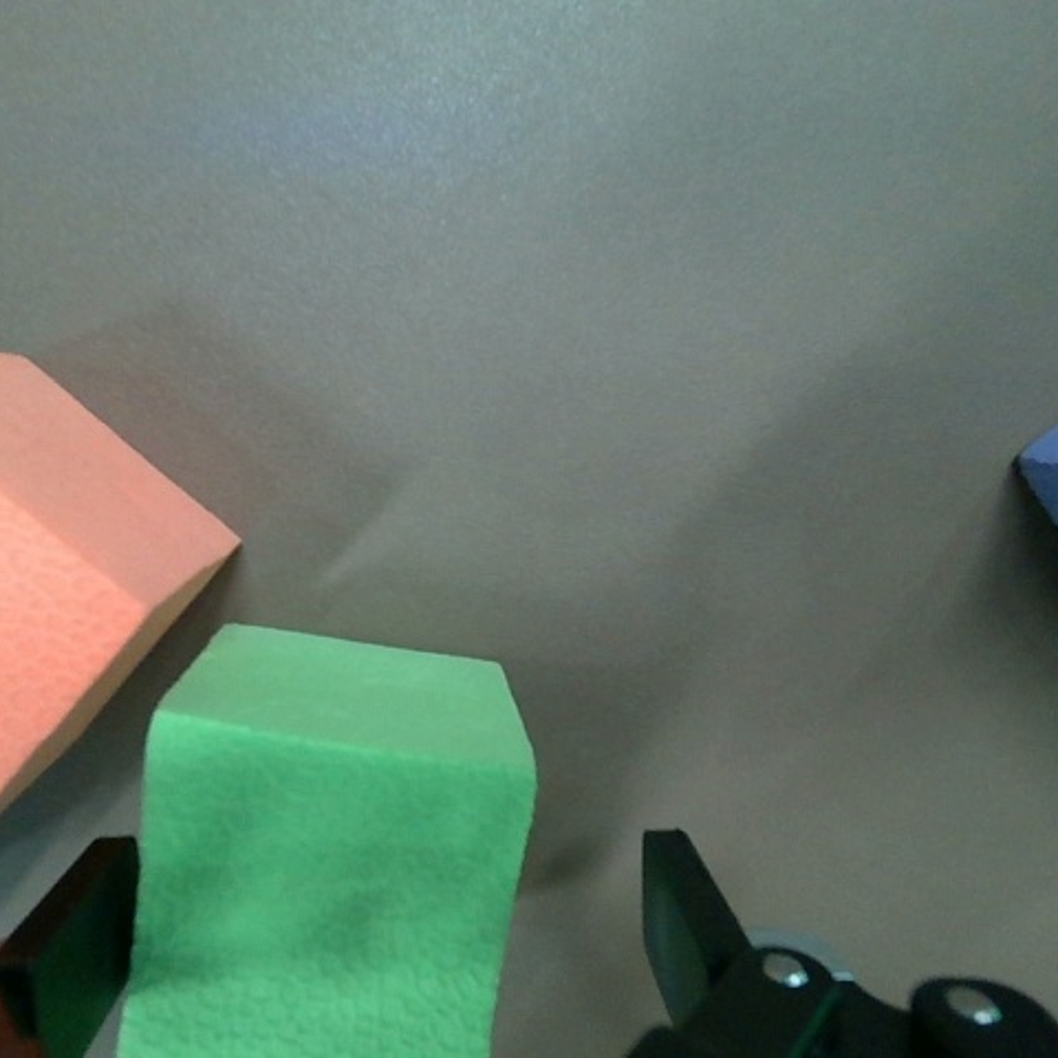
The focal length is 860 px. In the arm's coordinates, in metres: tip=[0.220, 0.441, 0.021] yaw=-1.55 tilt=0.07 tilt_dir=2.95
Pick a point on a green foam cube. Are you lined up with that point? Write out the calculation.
Green foam cube: pixel (331, 860)
Where the gripper would land: (394, 842)
Error right in the image ~ -0.007 m
Error up in the image ~ 0.017 m (measured parallel to the ground, though from here the point appears below the landing spot)
Image right, in the arm's axes = (cos(yaw), sin(yaw)) = (cos(-1.55), sin(-1.55)) = (0.021, -1.000)
Image up, in the arm's axes = (-sin(yaw), cos(yaw)) = (1.000, 0.021)
Move = error right * image right + error up * image up = -0.007 * (0.021, -1.000) + 0.017 * (1.000, 0.021) = (0.017, 0.007) m
New position = tip + move = (0.220, 0.441) + (0.017, 0.007) = (0.237, 0.448) m
Distance to move = sqrt(0.017**2 + 0.007**2) = 0.018 m
Lined up (within 0.02 m)? 0.018 < 0.02, so yes
